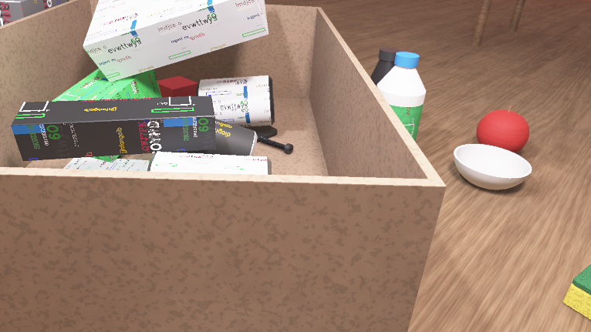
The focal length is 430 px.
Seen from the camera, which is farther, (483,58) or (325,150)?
(483,58)

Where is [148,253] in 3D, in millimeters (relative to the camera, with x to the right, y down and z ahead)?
(-82, 49, 242)

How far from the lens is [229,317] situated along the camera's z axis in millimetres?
269

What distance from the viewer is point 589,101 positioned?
0.94 meters

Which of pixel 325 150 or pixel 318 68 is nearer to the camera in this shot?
pixel 325 150

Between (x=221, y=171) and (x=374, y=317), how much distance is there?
0.700 ft

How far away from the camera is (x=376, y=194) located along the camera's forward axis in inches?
9.12

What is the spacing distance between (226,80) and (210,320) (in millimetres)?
423

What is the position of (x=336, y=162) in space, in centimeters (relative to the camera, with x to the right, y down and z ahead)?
(4.9, -0.4, 51.7)

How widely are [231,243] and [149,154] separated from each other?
0.39 metres

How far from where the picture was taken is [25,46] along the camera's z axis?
1.734 ft

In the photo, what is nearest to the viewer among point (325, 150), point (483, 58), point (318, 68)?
point (325, 150)

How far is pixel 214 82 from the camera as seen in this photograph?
625 millimetres

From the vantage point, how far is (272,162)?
595mm

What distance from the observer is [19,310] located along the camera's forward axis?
25.6 cm

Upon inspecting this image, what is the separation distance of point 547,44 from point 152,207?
1585 millimetres

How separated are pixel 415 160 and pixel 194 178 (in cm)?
12.8

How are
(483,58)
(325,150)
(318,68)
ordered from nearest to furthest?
(325,150)
(318,68)
(483,58)

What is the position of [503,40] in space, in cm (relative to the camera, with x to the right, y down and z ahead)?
(69.7, -42.2, 146.5)

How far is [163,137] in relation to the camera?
438 millimetres

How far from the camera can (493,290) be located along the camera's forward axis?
0.41 m

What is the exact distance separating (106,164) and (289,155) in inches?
9.53
